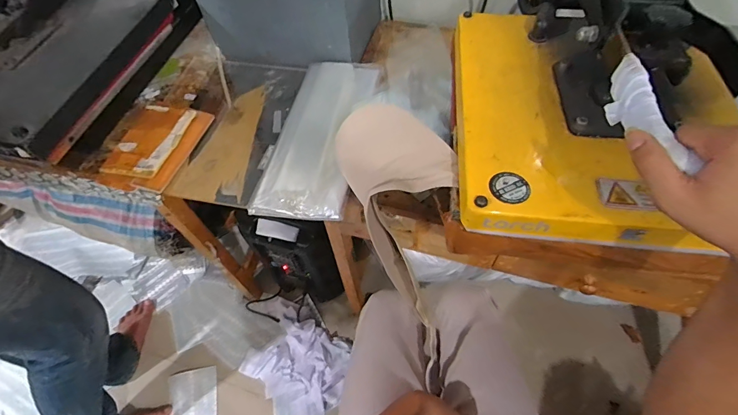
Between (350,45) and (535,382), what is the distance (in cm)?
120.7

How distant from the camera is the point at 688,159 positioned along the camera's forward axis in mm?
301

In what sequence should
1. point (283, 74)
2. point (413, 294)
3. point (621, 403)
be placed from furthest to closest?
point (621, 403)
point (283, 74)
point (413, 294)

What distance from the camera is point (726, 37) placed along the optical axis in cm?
39.9

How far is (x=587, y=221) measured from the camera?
39.5cm

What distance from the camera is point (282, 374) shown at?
1199 millimetres

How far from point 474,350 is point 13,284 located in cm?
80.7

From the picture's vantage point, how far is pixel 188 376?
47.52 inches

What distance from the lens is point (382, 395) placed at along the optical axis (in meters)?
0.597

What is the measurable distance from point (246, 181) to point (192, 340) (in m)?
0.853

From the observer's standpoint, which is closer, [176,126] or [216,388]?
[176,126]

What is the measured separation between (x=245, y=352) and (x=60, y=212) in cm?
74.9

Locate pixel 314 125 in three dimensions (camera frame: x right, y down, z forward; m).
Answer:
(-0.100, -0.150, 0.702)

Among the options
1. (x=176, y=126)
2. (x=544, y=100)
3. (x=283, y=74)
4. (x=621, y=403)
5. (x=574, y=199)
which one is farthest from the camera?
(x=621, y=403)

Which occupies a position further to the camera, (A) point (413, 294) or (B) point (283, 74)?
(B) point (283, 74)

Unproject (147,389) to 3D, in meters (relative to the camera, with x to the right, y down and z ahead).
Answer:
(-0.679, 0.560, 1.178)

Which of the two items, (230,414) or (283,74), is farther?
(230,414)

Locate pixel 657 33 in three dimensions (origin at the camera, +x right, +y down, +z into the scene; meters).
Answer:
(0.312, -0.189, 0.415)

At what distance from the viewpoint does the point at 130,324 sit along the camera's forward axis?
1.284 m

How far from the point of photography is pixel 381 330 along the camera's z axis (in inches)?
26.25

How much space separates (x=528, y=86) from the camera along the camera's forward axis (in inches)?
20.15

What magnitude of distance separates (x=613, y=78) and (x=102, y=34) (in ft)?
2.989

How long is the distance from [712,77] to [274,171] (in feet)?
1.944
